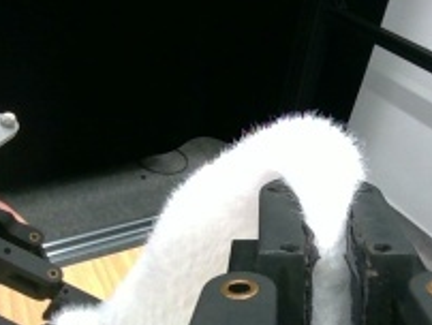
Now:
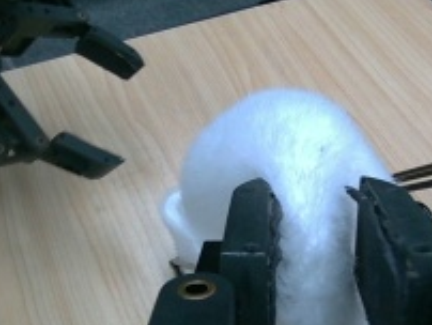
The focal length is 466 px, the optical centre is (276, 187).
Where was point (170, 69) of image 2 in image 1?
hidden
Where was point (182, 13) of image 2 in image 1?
[108, 216]
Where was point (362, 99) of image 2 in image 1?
out of view
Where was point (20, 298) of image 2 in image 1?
out of view
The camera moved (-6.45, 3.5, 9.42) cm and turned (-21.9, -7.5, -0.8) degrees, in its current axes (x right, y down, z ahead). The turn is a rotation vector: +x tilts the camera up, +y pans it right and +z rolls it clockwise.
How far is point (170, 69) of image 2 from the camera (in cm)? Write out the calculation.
Same point in image 1: hidden, so can't triangulate
Estimated depth ≈ 41.5 cm
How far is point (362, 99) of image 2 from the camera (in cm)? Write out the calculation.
Same point in image 1: out of view, so can't triangulate
Estimated depth ≈ 41.5 cm
